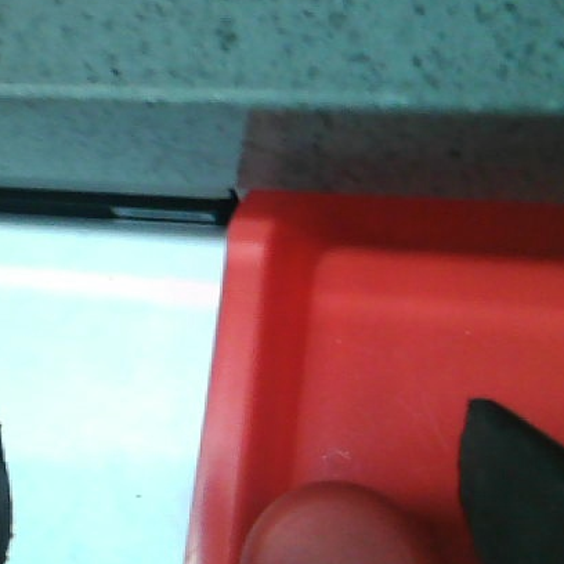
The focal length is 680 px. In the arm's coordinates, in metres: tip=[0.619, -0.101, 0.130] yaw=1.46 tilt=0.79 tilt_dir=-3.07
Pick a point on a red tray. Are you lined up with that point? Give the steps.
Red tray: at (438, 306)
Spot straight below the gripper: (266, 482)
Error right in the picture: about 0.047 m
Error up in the picture: about 0.062 m
Picture right, in the arm's axes = (cos(yaw), sin(yaw)) = (cos(1.46), sin(1.46)) = (0.111, 0.994)
Picture up, in the arm's axes = (-sin(yaw), cos(yaw)) = (-0.994, 0.111)
Move = error right * picture right + error up * picture up = 0.047 * (0.111, 0.994) + 0.062 * (-0.994, 0.111) = (-0.056, 0.054) m
Target = tip + move = (0.619, -0.101) + (-0.056, 0.054) = (0.563, -0.047) m
Length of the move = sqrt((-0.056)^2 + 0.054^2) = 0.078 m
Lined up (within 0.02 m)? 0.078 >= 0.02, so no
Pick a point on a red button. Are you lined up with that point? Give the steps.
Red button: at (342, 557)
Spot straight below the gripper: (266, 482)
Error right in the picture: about 0.015 m
Error up in the picture: about -0.013 m
Picture right, in the arm's axes = (cos(yaw), sin(yaw)) = (cos(1.46), sin(1.46)) = (0.111, 0.994)
Picture up, in the arm's axes = (-sin(yaw), cos(yaw)) = (-0.994, 0.111)
Move = error right * picture right + error up * picture up = 0.015 * (0.111, 0.994) + (-0.013) * (-0.994, 0.111) = (0.015, 0.013) m
Target = tip + move = (0.619, -0.101) + (0.015, 0.013) = (0.634, -0.088) m
Length of the move = sqrt(0.015^2 + 0.013^2) = 0.01985 m
Lined up (within 0.02 m)? 0.01985 < 0.02, so yes
